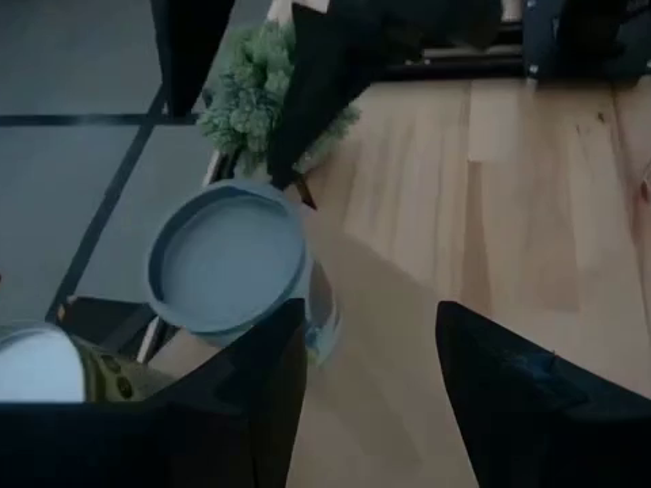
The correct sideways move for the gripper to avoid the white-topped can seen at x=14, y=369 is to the right.
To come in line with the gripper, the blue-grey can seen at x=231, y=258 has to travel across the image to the right.
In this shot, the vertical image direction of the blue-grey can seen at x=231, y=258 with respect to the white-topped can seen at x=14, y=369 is up.
